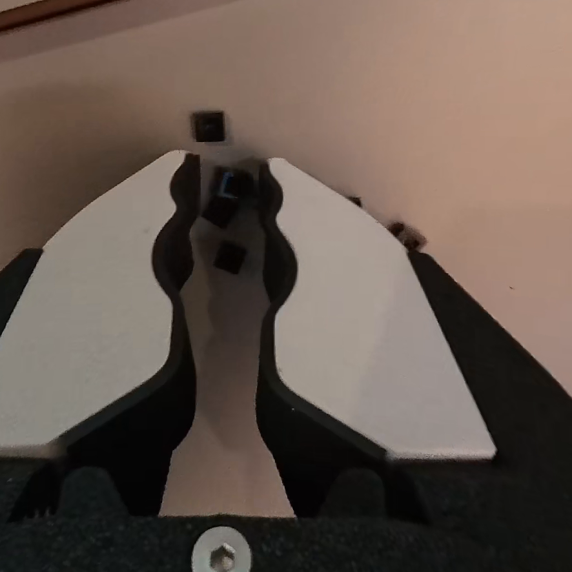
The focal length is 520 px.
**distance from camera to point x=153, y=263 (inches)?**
About 3.5 in.

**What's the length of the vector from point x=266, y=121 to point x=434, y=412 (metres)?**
About 0.094 m.

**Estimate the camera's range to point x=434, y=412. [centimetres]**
About 7.3 cm.

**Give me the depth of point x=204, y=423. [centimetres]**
About 19.1 cm.

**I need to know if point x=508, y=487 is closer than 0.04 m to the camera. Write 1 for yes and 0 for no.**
0

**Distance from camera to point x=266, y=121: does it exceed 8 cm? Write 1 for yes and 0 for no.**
1

